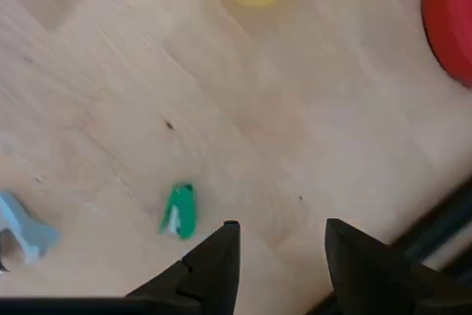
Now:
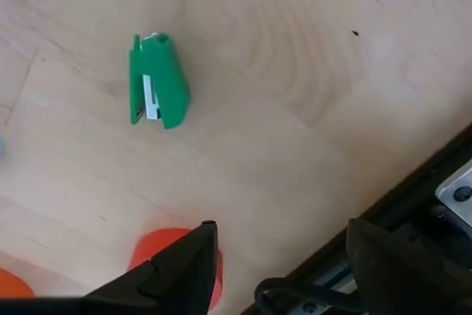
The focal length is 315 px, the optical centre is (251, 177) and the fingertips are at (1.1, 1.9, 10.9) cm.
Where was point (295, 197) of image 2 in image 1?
[257, 297]
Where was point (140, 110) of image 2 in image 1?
[166, 226]
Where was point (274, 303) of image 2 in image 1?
out of view
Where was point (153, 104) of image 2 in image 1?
[176, 224]
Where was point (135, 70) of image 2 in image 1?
[170, 203]
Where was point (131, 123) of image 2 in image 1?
[158, 233]
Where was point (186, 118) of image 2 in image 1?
[192, 234]
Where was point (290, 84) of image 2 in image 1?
[261, 221]
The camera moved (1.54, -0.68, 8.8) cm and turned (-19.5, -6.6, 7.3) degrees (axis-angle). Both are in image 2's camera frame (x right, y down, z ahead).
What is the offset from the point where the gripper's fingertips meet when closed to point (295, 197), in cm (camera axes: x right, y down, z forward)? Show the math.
Same point in image 1: (257, 297)
Lens distortion: small, but there's too little parallax to triangulate reliably
Depth ≈ 18.7 cm
Right of the camera = (x - centre x) * depth / focal length = (295 - 251) * 18.7 / 315 = 2.6 cm
Down from the camera = (y - centre y) * depth / focal length = (197 - 177) * 18.7 / 315 = 1.2 cm
Offset = (right, down, depth) - fingertips = (2.6, 1.2, 18.7) - (1.1, 1.9, 10.9) = (1.5, -0.7, 7.8) cm
Would the fingertips close on that exact spot? no
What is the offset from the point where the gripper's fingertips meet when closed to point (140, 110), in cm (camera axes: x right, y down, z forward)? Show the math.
Same point in image 1: (166, 226)
Lens distortion: small
Corrected for the turn = (166, 226) rotated by (19.5, 6.6, -7.3) degrees = (204, 126)
Disparity in x = 204 - 140 = 64 px
Pixels from centre = 204 - 251 = -47 px
Depth = (focal length * move right - pixels from centre * move ahead) / disparity = (315 * 1.54 - (-47) * 8.8) / 64 = (485.1 - (-413.6)) / 64 = 898.7 / 64 = 14.0 cm
Right of the camera = (x - centre x) * depth / focal length = (140 - 251) * 14.0 / 315 = -4.9 cm
Down from the camera = (y - centre y) * depth / focal length = (110 - 177) * 14.0 / 315 = -3.0 cm
Offset = (right, down, depth) - fingertips = (-4.9, -3.0, 14.0) - (1.1, 1.9, 10.9) = (-6.0, -4.9, 3.1) cm
Would the fingertips close on that exact spot? no
